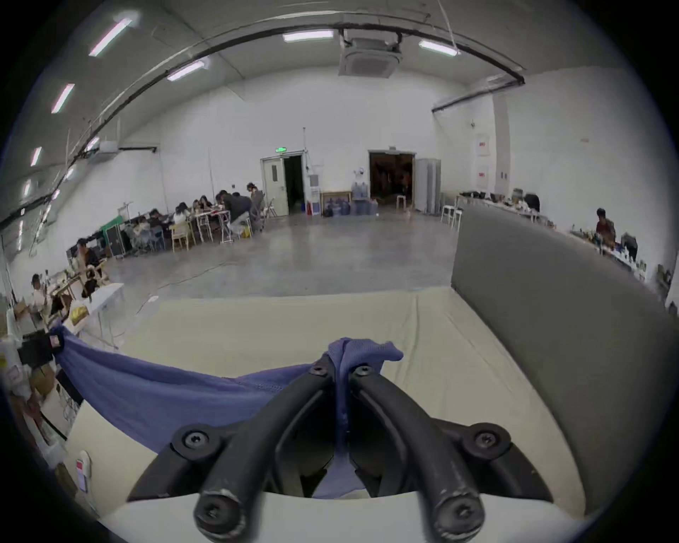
What is the distance between the camera and the spot at pixel (459,173) (m)?
6.01

Camera-to-spot at pixel (201,288) range (m)?
2.31

Find the depth of the spot at pixel (429,340). (in m)
0.73

What's the distance to the spot at pixel (269,289) from the camera position (m)?
2.25

How far would I have to move to get from the spot at pixel (201,288) to the spot at pixel (269,289) in a straight line (m)?
1.06

If I'm looking through this camera, how far away is the spot at pixel (197,368) (m)?
0.63

Check whether the distance from the camera to the spot at pixel (321,235) is below 7 m. (Y/N)
Y.

